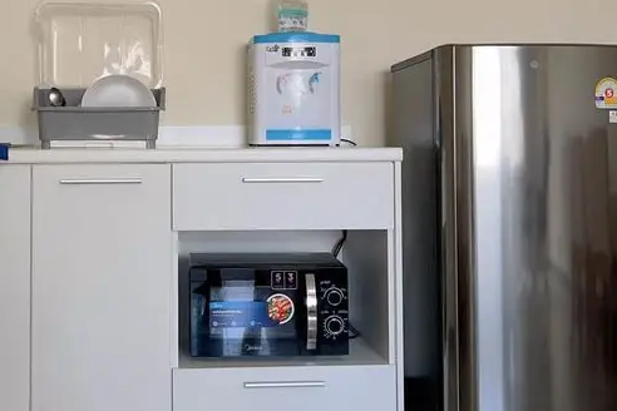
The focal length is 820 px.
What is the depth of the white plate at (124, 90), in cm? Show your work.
Opposite edges: (81, 100), (156, 101)
Actual size: about 22.4 cm
Apparent size = sqrt((156 - 81)^2 + (101 - 100)^2) = 75 px
Depth = focal length * actual size / apparent size = 820 * 22.4 / 75 = 244.9 cm
